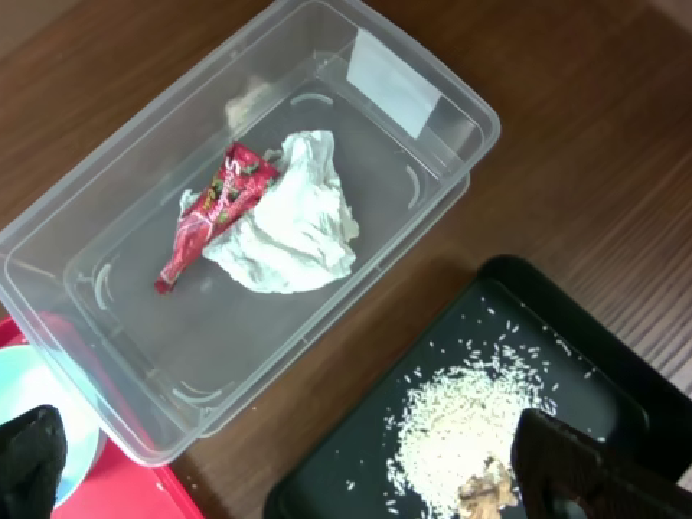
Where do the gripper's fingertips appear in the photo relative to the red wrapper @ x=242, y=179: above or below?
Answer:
In the photo, the gripper's fingertips are below the red wrapper @ x=242, y=179.
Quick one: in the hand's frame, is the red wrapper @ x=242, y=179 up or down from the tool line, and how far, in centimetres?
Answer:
Go 2.8 cm down.
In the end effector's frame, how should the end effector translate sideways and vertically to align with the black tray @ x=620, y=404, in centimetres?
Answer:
It's 25.8 cm to the right and 18.2 cm down in the gripper's frame.
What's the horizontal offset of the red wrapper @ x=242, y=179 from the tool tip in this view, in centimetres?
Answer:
About 3.9 cm to the left, I think.
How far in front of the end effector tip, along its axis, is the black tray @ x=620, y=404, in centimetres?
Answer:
Roughly 21.2 cm.
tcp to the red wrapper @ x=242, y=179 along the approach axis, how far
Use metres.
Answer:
Estimated 0.300 m.
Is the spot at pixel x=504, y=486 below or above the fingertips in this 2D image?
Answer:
The spot at pixel x=504, y=486 appears below the fingertips in the 2D image.
